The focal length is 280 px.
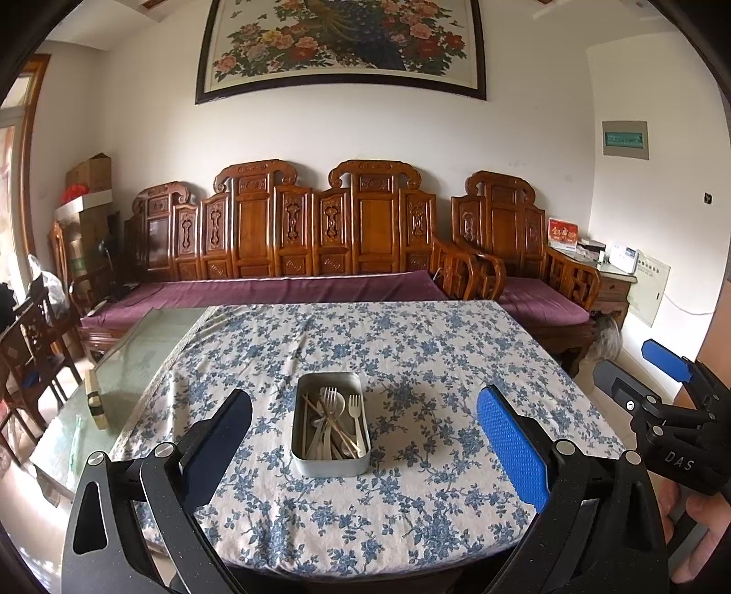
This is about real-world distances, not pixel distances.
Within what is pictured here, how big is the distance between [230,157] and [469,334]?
1.599 metres

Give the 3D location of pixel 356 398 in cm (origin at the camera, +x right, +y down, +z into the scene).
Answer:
(-1.8, 17.5, 54.7)

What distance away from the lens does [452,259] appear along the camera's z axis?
1.254 meters

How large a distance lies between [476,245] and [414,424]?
4.491 ft

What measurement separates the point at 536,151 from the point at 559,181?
28.8 cm

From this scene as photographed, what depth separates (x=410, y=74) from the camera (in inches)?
47.12

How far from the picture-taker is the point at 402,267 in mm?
1581

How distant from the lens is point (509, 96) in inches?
49.31

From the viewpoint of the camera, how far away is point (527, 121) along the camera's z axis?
4.344ft

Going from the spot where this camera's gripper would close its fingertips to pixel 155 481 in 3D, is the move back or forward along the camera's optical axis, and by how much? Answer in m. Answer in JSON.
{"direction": "back", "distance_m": 0.080}

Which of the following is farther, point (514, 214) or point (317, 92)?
point (514, 214)

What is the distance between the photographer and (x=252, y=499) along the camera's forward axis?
0.336 m

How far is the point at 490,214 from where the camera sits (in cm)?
153.4

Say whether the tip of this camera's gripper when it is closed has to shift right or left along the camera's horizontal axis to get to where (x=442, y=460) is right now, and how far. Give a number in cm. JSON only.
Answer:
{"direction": "right", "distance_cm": 13.2}

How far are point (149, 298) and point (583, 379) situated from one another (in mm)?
2545

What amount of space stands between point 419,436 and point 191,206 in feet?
5.737

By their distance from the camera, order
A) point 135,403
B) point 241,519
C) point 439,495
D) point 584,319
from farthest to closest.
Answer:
point 584,319 → point 135,403 → point 439,495 → point 241,519

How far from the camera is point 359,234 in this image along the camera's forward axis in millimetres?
1528

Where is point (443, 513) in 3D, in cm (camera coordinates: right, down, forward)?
(11.7, 30.1, 32.6)

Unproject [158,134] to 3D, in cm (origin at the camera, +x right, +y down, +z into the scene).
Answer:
(-137.5, -117.5, 120.6)

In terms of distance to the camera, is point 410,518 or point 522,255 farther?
point 522,255

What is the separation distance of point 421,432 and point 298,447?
0.223 meters

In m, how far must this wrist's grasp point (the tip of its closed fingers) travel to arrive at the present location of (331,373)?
0.433

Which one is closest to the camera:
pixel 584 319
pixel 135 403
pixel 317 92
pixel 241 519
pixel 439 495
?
pixel 241 519

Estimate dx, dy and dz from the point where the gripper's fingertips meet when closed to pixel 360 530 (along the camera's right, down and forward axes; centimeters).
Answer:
(-0.6, 27.3, 17.6)

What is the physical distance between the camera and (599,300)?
124.5cm

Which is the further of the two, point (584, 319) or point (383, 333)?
point (584, 319)
